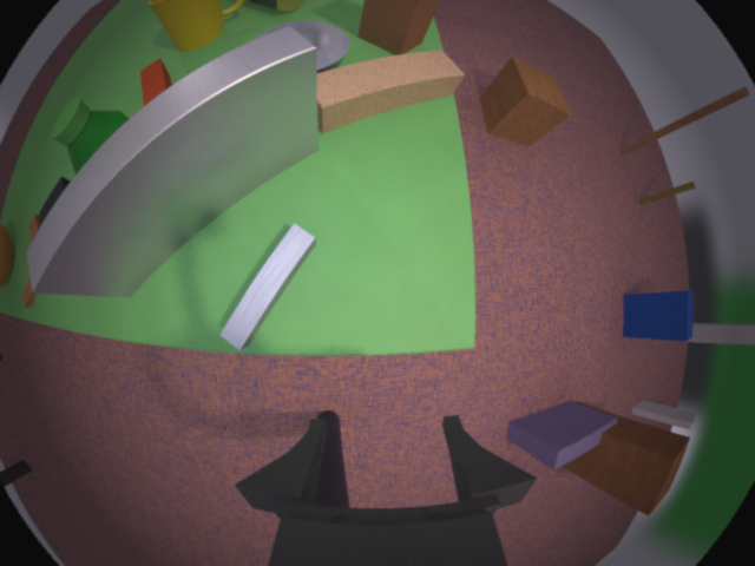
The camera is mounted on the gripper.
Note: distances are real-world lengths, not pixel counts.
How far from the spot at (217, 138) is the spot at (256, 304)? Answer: 115 mm
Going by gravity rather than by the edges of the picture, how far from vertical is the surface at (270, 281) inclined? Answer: 90°
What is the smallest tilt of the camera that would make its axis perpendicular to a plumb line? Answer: 79°
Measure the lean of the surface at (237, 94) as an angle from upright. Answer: 0°
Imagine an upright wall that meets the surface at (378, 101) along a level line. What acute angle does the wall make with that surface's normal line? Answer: 90°
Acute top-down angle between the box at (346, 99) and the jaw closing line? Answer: 28°
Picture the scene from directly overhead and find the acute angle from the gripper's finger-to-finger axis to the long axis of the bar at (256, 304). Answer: 54°
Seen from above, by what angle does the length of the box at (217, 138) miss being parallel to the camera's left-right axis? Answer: 36°
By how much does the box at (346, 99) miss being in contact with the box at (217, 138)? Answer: 13 mm
